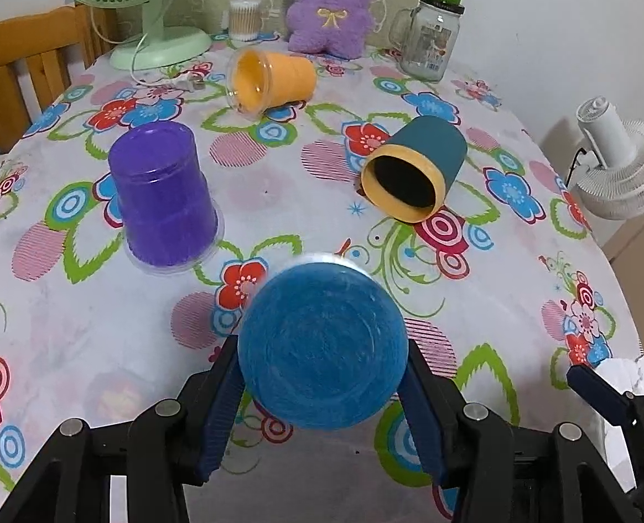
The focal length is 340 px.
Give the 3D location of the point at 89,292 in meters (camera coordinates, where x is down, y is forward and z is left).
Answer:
(0.022, 0.193, 0.159)

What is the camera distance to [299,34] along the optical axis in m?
0.446

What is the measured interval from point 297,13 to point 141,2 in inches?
9.41

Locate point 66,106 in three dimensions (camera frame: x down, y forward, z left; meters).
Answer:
(-0.206, 0.324, 0.342)

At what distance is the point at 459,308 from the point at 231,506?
19.5cm

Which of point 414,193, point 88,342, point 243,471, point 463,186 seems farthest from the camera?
point 463,186

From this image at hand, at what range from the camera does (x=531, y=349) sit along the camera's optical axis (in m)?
0.217

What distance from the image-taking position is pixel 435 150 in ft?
0.812

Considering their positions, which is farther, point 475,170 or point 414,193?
point 475,170

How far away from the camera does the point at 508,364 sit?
0.680 feet

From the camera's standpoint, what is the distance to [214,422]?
0.078 metres

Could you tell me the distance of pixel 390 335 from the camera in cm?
10.0

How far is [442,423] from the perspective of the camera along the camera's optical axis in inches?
2.89

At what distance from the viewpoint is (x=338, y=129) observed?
340 millimetres

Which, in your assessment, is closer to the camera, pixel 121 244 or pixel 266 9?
pixel 121 244

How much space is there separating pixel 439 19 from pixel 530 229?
0.343 m

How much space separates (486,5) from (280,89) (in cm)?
51.0

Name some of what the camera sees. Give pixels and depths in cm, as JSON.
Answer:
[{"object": "fuzzy blue cup", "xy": [322, 349], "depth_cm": 9.6}]
